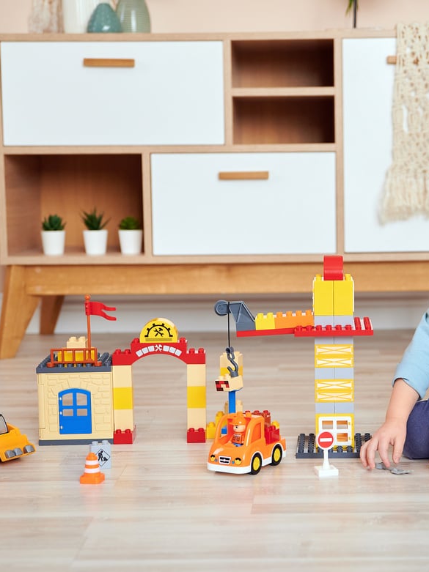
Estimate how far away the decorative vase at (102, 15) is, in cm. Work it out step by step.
Edges: (86, 29), (122, 29)
Physical size ≈ 8.6 cm
Apparent size = 122 − 86 = 36 px
Focal length ≈ 840 px
Distance from the camera = focal length × physical size ÷ apparent size = 840 × 8.6 ÷ 36 = 200.7 cm
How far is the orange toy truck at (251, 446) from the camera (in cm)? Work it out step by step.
Edges: (209, 448), (286, 448)
Physical size ≈ 10.6 cm
Apparent size = 286 − 209 = 77 px
Distance from the camera = focal length × physical size ÷ apparent size = 840 × 10.6 ÷ 77 = 115.6 cm
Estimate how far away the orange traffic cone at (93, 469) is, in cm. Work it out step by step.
Edges: (91, 451), (91, 484)
Physical size ≈ 4.4 cm
Apparent size = 484 − 451 = 33 px
Distance from the camera = focal length × physical size ÷ apparent size = 840 × 4.4 ÷ 33 = 112.0 cm
